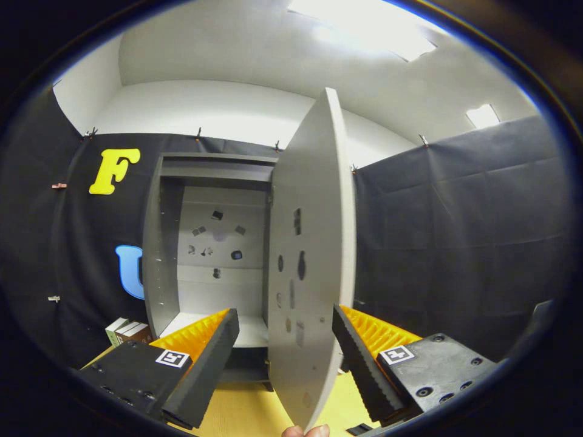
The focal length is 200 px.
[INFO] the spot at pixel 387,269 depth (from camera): 1028 millimetres
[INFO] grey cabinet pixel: 208,243
